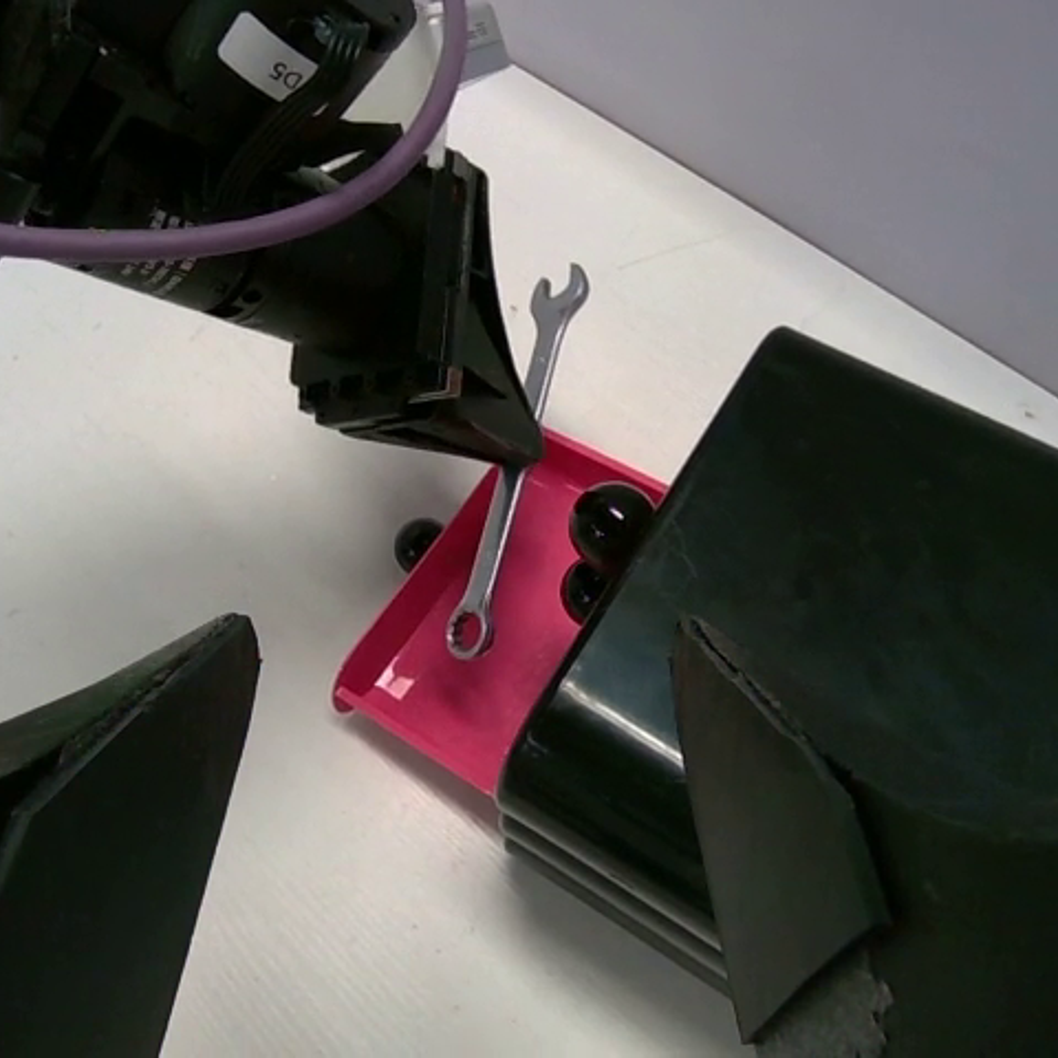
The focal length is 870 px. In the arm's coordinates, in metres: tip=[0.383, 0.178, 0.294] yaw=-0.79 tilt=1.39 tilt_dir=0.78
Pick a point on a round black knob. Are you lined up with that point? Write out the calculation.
Round black knob: pixel (613, 516)
Spot straight below the gripper: (494, 871)
Offset right in the picture ≈ 0.043 m
Offset up in the picture ≈ 0.089 m
Picture right, in the arm's axes = (cos(yaw), sin(yaw)) = (cos(-0.79), sin(-0.79)) = (0.704, -0.710)
Picture up, in the arm's axes = (-sin(yaw), cos(yaw)) = (0.710, 0.704)
Move = offset right * picture right + offset up * picture up = 0.043 * (0.704, -0.710) + 0.089 * (0.710, 0.704) = (0.093, 0.032) m
Target = tip + move = (0.383, 0.178) + (0.093, 0.032) = (0.476, 0.210) m
Length of the move = sqrt(0.093^2 + 0.032^2) = 0.098 m
Lined up (within 0.02 m)? 0.098 >= 0.02, so no
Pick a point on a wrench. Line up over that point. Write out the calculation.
Wrench: pixel (470, 627)
Spot straight below the gripper: (494, 871)
Offset right in the picture ≈ -0.011 m
Offset up in the picture ≈ 0.101 m
Picture right, in the arm's axes = (cos(yaw), sin(yaw)) = (cos(-0.79), sin(-0.79)) = (0.704, -0.710)
Picture up, in the arm's axes = (-sin(yaw), cos(yaw)) = (0.710, 0.704)
Move = offset right * picture right + offset up * picture up = -0.011 * (0.704, -0.710) + 0.101 * (0.710, 0.704) = (0.064, 0.079) m
Target = tip + move = (0.383, 0.178) + (0.064, 0.079) = (0.447, 0.257) m
Length of the move = sqrt(0.064^2 + 0.079^2) = 0.102 m
Lined up to begin with (within 0.02 m)? 0.102 >= 0.02, so no
